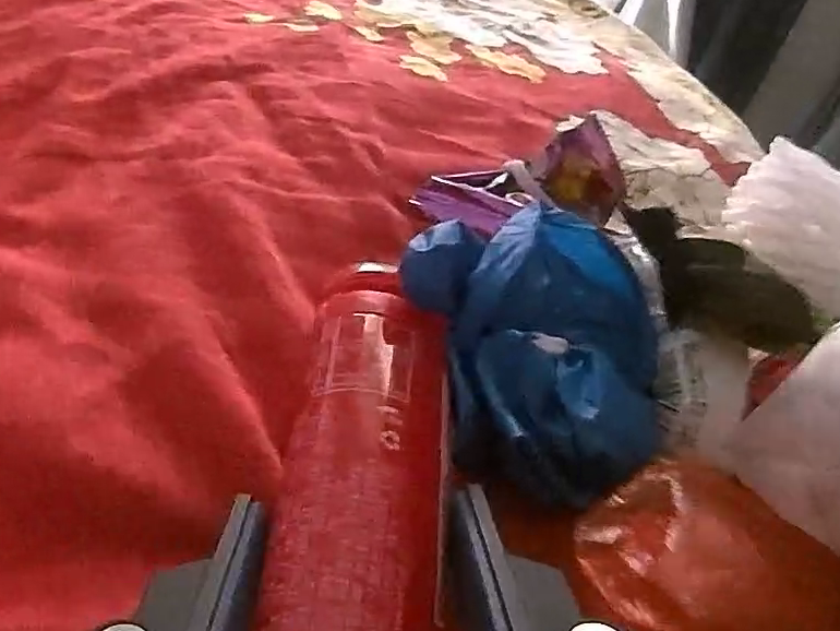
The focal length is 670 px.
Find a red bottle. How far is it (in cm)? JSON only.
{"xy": [347, 629], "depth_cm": 9.0}
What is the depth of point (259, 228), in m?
0.175
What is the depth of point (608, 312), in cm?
14.4
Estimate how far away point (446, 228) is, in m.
0.149
